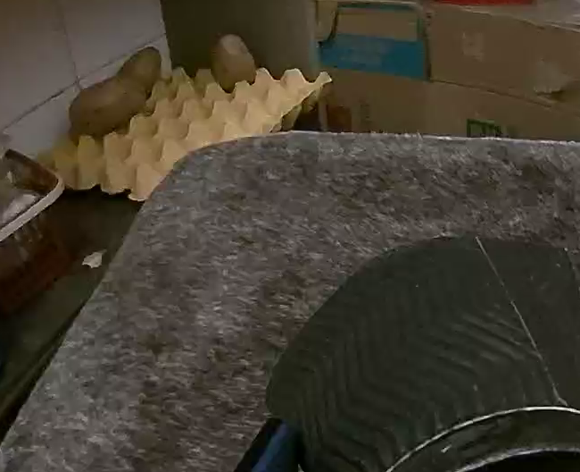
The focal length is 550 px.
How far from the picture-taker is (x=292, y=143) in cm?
37.3

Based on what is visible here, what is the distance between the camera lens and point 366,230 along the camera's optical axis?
0.289m

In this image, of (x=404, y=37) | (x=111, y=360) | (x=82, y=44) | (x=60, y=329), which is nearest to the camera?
(x=111, y=360)

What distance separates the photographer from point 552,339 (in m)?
0.097

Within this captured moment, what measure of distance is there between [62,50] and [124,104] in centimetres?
13.7

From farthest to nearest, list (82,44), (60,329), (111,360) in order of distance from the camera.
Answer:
1. (82,44)
2. (60,329)
3. (111,360)

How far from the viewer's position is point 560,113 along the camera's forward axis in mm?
547

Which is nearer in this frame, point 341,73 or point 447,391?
point 447,391

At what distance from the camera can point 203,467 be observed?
0.647 feet

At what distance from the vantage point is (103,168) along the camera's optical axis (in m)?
0.608

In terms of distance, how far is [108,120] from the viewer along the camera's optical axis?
2.095 ft

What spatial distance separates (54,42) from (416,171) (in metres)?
0.563

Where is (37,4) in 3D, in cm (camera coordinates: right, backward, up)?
(-34.2, -61.4, 29.2)

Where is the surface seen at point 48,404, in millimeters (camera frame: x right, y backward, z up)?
(-121, -241, -75)

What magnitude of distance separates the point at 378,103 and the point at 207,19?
28.2cm

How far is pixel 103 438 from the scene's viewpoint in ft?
0.716

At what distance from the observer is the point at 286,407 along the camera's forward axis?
0.122m

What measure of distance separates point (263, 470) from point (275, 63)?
0.686 m

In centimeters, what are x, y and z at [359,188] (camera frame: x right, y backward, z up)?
(3.9, -31.8, 2.8)

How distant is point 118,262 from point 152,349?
87mm

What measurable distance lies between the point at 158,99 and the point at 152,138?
0.394ft

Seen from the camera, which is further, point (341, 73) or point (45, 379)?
point (341, 73)

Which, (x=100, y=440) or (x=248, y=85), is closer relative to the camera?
(x=100, y=440)
